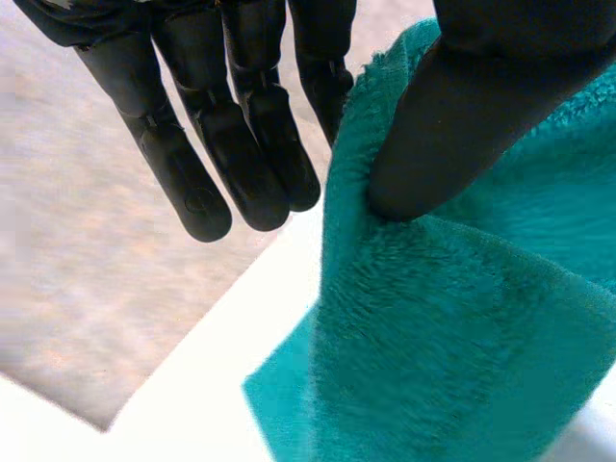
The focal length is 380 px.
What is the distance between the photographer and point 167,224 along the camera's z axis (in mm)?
582

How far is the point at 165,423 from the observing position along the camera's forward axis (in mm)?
432

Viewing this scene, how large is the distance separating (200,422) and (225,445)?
7.2 cm

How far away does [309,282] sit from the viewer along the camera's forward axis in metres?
0.421

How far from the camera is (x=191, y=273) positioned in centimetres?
60.3

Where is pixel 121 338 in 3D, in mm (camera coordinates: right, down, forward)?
(-290, 161, 581)

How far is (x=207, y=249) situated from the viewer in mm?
607

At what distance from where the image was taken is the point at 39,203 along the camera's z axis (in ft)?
1.711

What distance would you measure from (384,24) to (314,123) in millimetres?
219

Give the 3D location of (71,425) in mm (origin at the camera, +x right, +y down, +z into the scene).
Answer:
(-343, 277, 541)

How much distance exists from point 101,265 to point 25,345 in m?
0.152

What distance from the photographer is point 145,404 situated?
20.66 inches

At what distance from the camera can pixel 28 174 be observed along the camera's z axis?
51.3 centimetres

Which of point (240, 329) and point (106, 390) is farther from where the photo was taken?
point (106, 390)

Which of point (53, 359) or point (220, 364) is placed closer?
point (220, 364)

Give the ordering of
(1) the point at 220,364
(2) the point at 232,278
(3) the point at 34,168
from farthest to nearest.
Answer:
(2) the point at 232,278 → (3) the point at 34,168 → (1) the point at 220,364

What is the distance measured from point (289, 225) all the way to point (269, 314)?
0.230 meters

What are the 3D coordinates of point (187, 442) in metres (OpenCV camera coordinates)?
(-0.119, 0.203, 0.365)

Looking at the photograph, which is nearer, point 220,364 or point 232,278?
point 220,364

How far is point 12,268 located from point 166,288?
207 millimetres

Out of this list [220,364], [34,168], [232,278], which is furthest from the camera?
[232,278]

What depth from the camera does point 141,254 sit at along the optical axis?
0.575m

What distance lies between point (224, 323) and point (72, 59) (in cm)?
41.8
